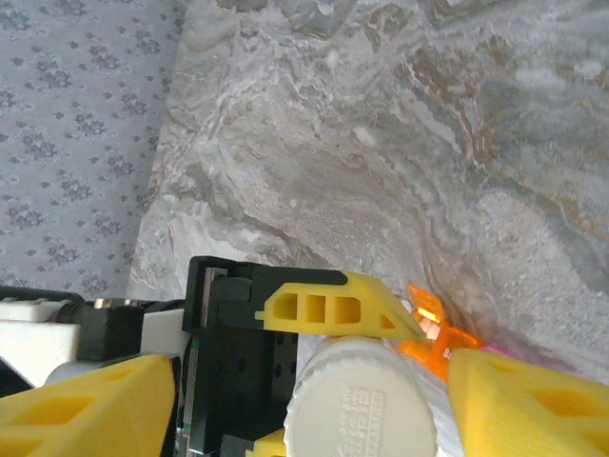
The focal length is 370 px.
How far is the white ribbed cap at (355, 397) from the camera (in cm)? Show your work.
Physical span ≈ 3.5 cm
Opposite edges: (292, 397), (422, 397)
Span in pixels = 422 - 292 = 130 px
Distance from the camera = focal length × physical span / span in pixels = 370 × 3.5 / 130 = 10.0 cm
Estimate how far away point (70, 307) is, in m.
0.118
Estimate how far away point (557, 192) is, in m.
0.272
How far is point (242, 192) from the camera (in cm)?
50.2
